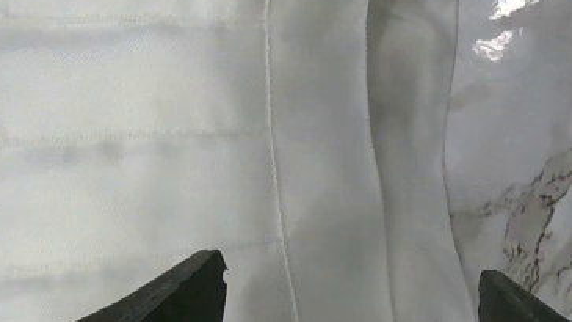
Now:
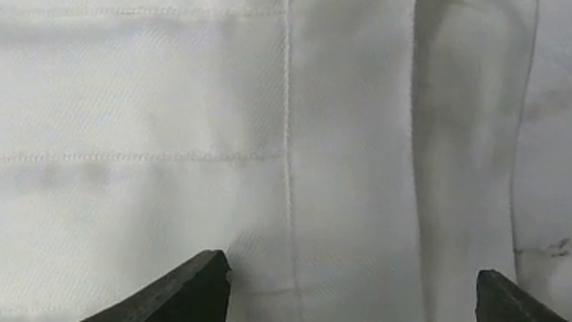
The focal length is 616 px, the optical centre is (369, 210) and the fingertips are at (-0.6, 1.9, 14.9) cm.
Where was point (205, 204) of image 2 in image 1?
[204, 171]
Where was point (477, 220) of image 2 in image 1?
[419, 190]
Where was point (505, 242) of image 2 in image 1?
[442, 208]
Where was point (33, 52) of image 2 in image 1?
[50, 52]
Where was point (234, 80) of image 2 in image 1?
[226, 73]
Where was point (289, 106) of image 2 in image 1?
[270, 93]
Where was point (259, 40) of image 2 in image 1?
[245, 41]
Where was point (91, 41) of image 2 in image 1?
[101, 43]
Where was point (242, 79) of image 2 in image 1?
[232, 72]
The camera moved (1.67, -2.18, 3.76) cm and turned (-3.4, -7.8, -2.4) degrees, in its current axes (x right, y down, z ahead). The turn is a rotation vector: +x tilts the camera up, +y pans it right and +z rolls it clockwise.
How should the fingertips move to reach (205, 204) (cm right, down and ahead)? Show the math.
In image 1: (204, 171)
Lens distortion: small
Corrected for the turn = (204, 171) rotated by (3.4, 7.8, 2.4) degrees = (293, 131)
Parallax in x = 293 - 205 = 88 px
Pixels from centre = 293 - 369 = -76 px
Depth = (focal length × move right - pixels from centre × move ahead) / parallax = (616 × 1.67 - (-76) × 3.76) / 88 = (1028.72 - (-285.76)) / 88 = 1314.48 / 88 = 14.9 cm
Right of the camera = (x - centre x) × depth / focal length = (205 - 369) × 14.9 / 616 = -4.0 cm
Down from the camera = (y - centre y) × depth / focal length = (204 - 210) × 14.9 / 616 = -0.1 cm
From the fingertips = (right, down, depth) - fingertips = (-4.0, -0.1, 14.9) - (-0.6, 1.9, 14.9) = (-3.4, -2.0, 0.0) cm
Between the fingers? no
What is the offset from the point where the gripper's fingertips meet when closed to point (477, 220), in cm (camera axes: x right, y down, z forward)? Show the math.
In image 1: (419, 190)
Lens distortion: small
Corrected for the turn = (419, 190) rotated by (3.4, 7.8, 2.4) degrees = (507, 156)
Parallax in y = 156 - 220 = -64 px
Pixels from centre = 156 - 210 = -54 px
Depth = (focal length × move down - pixels from centre × move ahead) / parallax = (616 × (-2.18) - (-54) × 3.76) / (-64) = (-1342.88 - (-203.04)) / (-64) = -1139.84 / (-64) = 17.8 cm
Right of the camera = (x - centre x) × depth / focal length = (477 - 369) × 17.8 / 616 = 3.1 cm
Down from the camera = (y - centre y) × depth / focal length = (220 - 210) × 17.8 / 616 = 0.3 cm
From the fingertips = (right, down, depth) - fingertips = (3.1, 0.3, 17.8) - (-0.6, 1.9, 14.9) = (3.7, -1.6, 2.9) cm
Between the fingers? no
